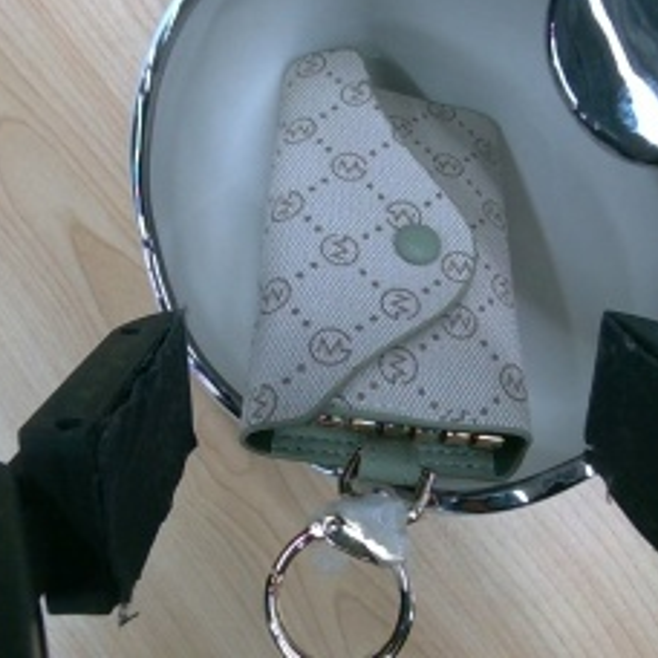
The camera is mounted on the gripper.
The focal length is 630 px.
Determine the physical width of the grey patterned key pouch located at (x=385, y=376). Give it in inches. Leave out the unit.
2.3
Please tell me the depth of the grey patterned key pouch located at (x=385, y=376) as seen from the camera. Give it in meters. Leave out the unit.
0.129
